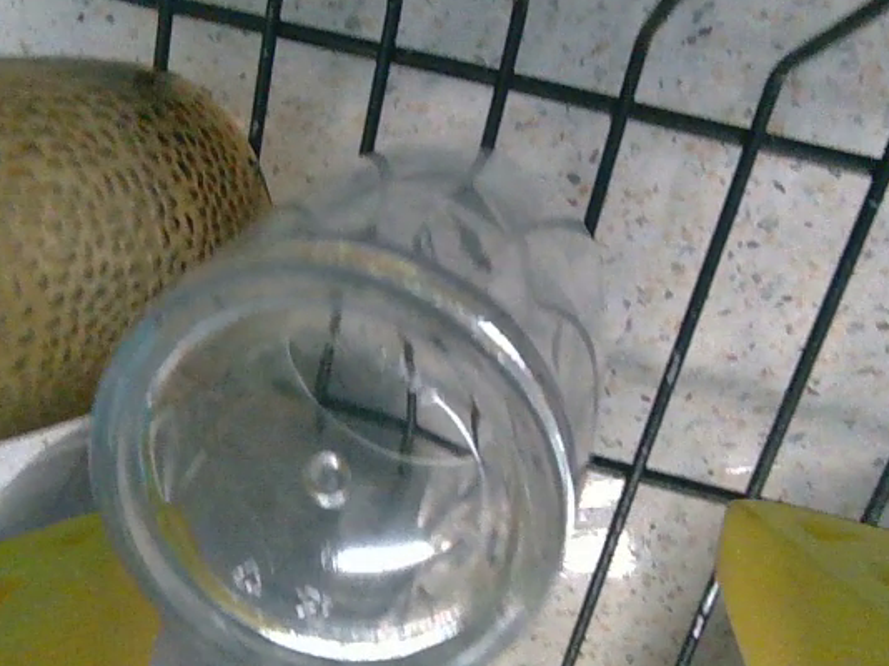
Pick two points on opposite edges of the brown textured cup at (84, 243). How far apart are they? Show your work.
True size ≈ 5.9 cm
Endpoints: (84, 60), (84, 413)
Size in the image = 413 − 60 = 353 px
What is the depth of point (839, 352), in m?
0.158
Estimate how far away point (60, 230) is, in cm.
9.1
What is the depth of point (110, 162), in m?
0.101
